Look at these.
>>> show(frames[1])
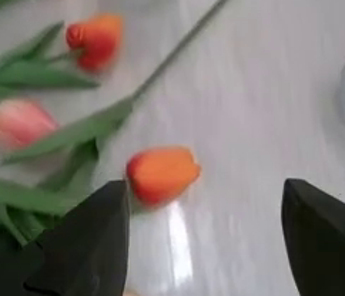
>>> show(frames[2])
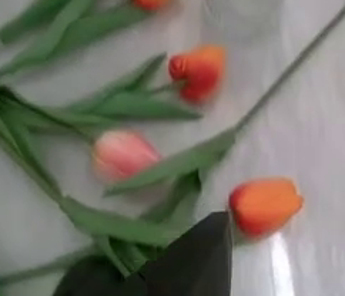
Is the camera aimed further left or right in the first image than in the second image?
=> right
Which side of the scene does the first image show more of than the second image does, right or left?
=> right
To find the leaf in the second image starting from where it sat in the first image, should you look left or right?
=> right
